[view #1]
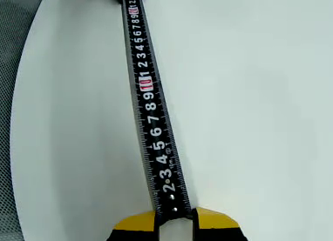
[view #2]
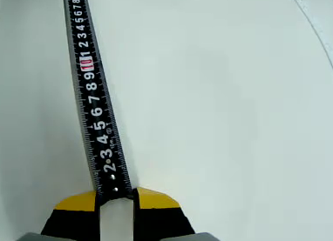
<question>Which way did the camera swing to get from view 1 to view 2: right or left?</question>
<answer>Right</answer>
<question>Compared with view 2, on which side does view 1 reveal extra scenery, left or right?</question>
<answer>Left</answer>
